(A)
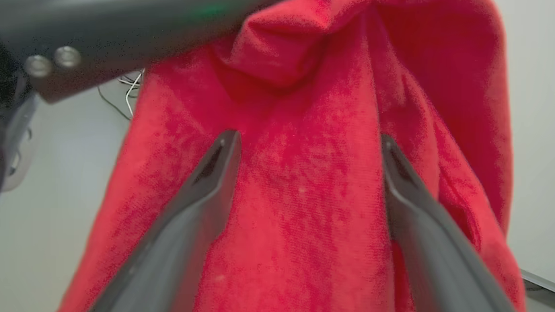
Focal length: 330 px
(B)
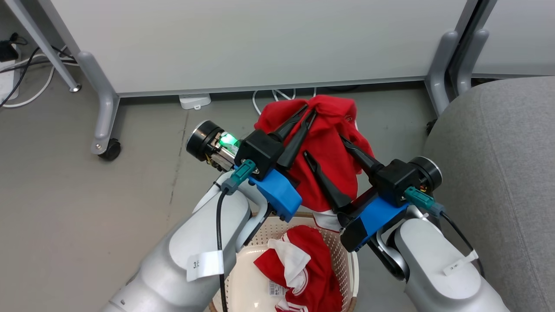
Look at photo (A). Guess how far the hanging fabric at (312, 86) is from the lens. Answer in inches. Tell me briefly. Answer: Roughly 4.0 inches from the viewpoint.
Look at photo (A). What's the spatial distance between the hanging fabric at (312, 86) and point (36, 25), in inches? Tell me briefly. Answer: I get 2.8 inches.
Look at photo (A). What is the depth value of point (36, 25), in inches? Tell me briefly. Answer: About 2.9 inches from the camera.
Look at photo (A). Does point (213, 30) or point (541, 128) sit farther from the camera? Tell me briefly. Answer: Point (541, 128) is farther.
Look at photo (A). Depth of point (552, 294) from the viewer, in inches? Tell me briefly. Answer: I'd say 25.8 inches.
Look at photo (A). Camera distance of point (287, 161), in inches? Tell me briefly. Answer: Approximately 4.1 inches.
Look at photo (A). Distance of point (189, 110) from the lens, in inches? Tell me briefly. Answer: That's 4.1 inches.
